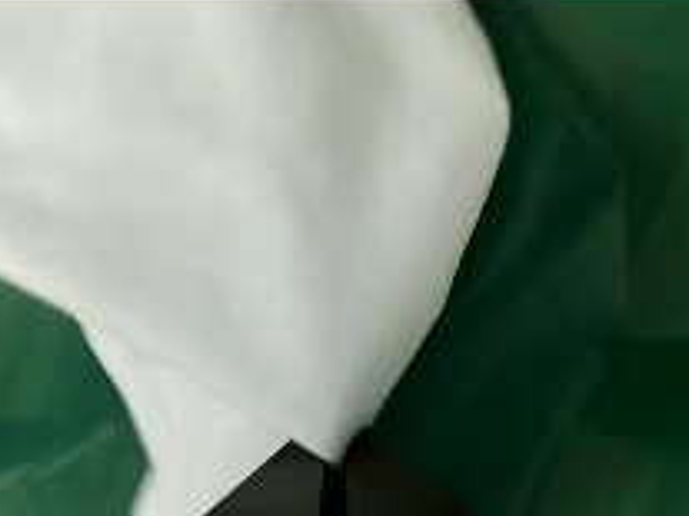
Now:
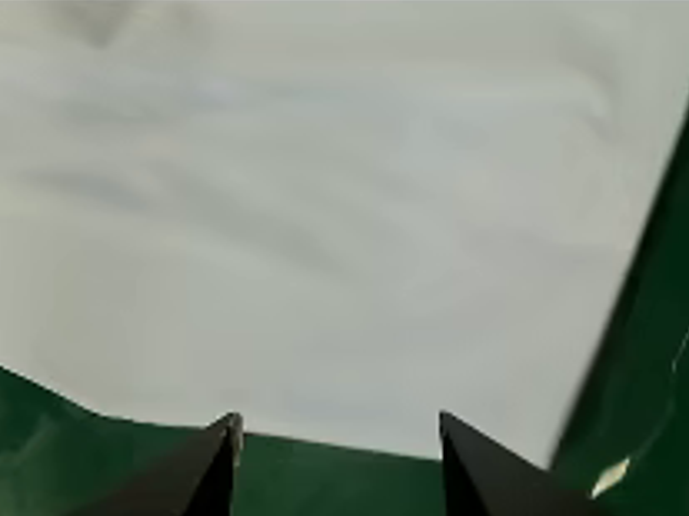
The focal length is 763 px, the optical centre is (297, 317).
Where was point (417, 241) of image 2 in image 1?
out of view
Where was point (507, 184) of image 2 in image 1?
out of view
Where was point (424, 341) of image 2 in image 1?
out of view
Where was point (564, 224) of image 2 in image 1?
out of view
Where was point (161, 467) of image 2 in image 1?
on the gripper
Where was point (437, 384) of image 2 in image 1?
out of view
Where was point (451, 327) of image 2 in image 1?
out of view
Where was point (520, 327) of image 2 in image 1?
out of view
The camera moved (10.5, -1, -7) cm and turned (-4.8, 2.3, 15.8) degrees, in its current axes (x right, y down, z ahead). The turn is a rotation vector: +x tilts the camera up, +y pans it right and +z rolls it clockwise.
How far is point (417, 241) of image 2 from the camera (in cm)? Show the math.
Match in image 1: out of view, so can't triangulate
Depth by eye ≈ 30.8 cm
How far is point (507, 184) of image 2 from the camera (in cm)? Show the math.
Match in image 1: out of view, so can't triangulate
Depth by eye ≈ 28.8 cm
